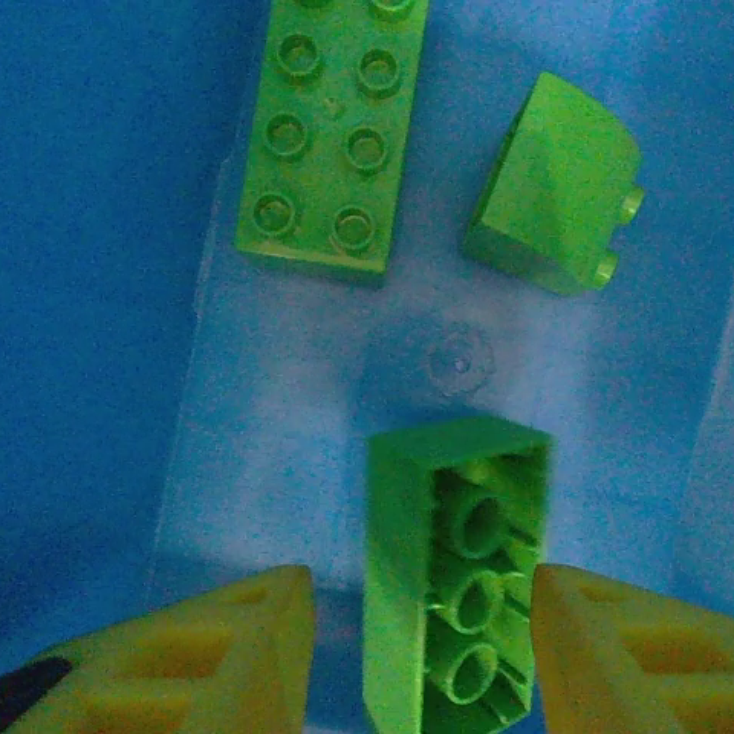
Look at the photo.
Operator: Pushed sideways the long way to the frame's border, which border does the green lego at (555, 199) hit, left or right?
Options: left | right
Robot: left
Operator: Sweeping your eyes left to right across the picture, which one do you see second, the green lego at (555, 199) or the green brick at (341, 57)?
Options: the green brick | the green lego
Robot: the green lego
